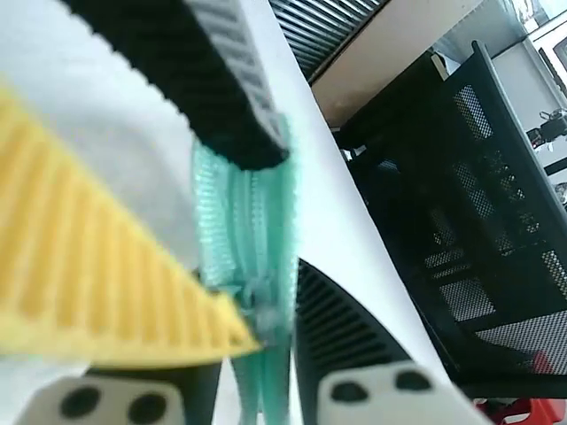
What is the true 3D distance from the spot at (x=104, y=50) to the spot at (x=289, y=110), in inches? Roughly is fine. I get 10 inches.
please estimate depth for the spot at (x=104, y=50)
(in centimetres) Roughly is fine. I'd say 35 centimetres.
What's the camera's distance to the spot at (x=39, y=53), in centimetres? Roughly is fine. Looks like 30 centimetres.
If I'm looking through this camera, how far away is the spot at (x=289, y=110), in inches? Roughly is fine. Roughly 21 inches.
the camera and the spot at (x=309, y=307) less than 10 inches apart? yes
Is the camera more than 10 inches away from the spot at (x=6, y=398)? no
